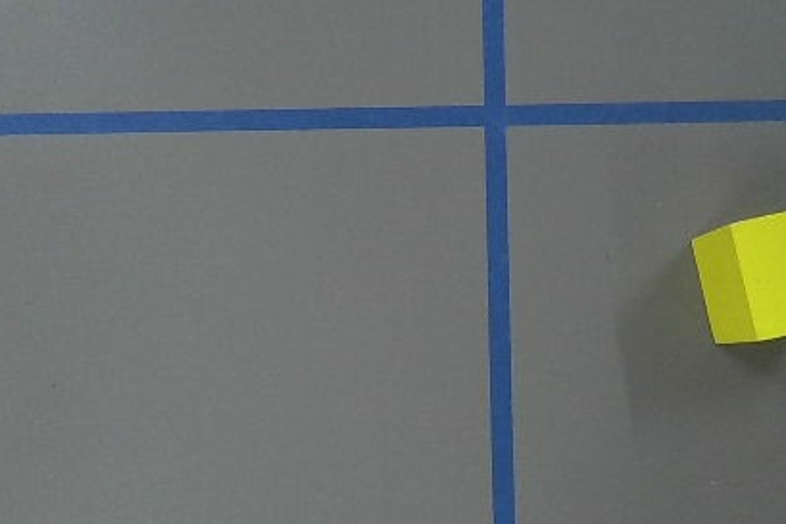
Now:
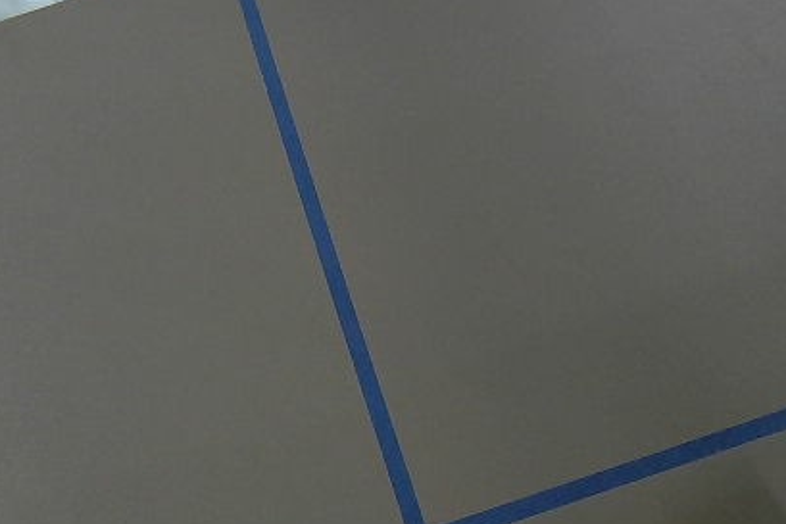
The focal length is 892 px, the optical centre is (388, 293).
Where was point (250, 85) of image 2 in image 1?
out of view
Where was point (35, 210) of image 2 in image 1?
out of view
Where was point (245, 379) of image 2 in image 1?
out of view
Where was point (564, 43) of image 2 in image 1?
out of view
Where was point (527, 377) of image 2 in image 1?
out of view
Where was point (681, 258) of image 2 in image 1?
out of view
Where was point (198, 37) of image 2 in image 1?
out of view
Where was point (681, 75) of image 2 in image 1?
out of view
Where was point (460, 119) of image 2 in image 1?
out of view
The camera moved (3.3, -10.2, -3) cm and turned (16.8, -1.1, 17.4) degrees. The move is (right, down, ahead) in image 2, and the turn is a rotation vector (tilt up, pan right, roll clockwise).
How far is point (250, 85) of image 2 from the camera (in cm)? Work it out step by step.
Match in image 1: out of view, so can't triangulate
Estimated depth ≈ 55.8 cm
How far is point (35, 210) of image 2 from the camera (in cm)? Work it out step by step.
Match in image 1: out of view, so can't triangulate
Estimated depth ≈ 54.3 cm
